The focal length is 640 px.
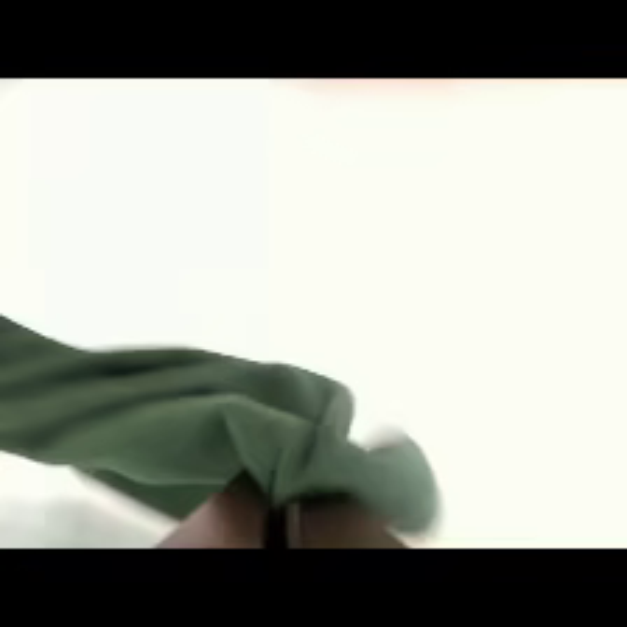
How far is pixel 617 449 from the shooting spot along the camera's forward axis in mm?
427

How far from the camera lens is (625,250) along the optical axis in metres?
0.453

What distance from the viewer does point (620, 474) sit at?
42.3 cm

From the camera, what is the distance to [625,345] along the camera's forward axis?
1.440 ft
